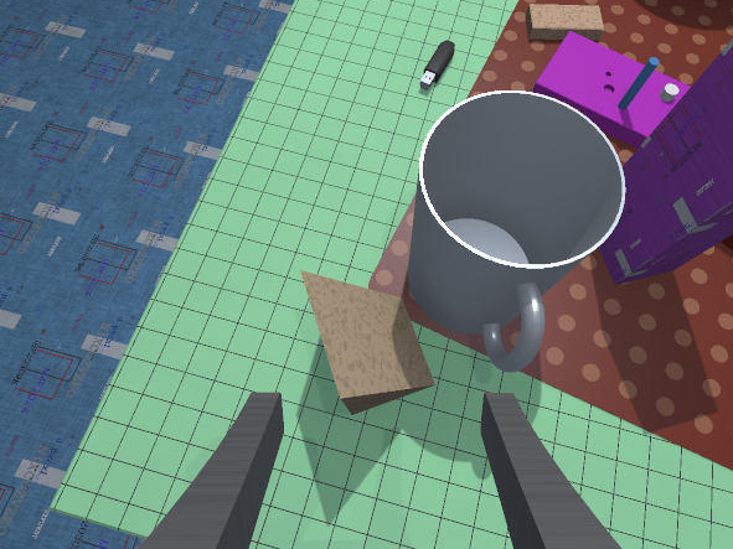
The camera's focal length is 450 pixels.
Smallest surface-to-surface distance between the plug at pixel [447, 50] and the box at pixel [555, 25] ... 0.066 m
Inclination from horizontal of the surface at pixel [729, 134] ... 90 degrees
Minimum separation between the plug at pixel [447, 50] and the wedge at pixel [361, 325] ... 0.174 m
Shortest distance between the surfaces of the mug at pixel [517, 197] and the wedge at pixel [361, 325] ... 0.008 m
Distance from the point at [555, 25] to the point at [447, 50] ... 0.095 m
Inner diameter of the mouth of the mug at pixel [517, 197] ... 0.087 m
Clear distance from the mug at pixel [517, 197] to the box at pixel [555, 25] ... 0.180 m
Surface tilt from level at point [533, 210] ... 89 degrees
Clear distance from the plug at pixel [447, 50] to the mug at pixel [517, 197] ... 0.114 m
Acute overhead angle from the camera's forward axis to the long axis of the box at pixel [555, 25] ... 86 degrees
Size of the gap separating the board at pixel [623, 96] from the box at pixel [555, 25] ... 0.004 m
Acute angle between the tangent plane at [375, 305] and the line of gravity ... 31 degrees
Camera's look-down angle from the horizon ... 68 degrees
